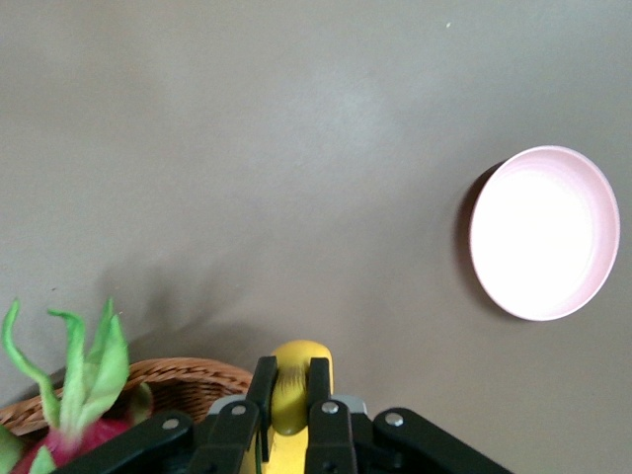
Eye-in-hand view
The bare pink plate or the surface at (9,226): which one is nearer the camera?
the surface at (9,226)
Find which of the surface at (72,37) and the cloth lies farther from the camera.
no cloth visible
